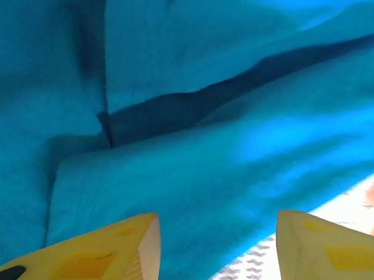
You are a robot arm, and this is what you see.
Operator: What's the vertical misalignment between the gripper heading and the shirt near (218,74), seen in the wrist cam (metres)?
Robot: Nudge it 0.012 metres up.
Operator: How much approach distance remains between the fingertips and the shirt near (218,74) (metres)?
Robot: About 0.094 metres.
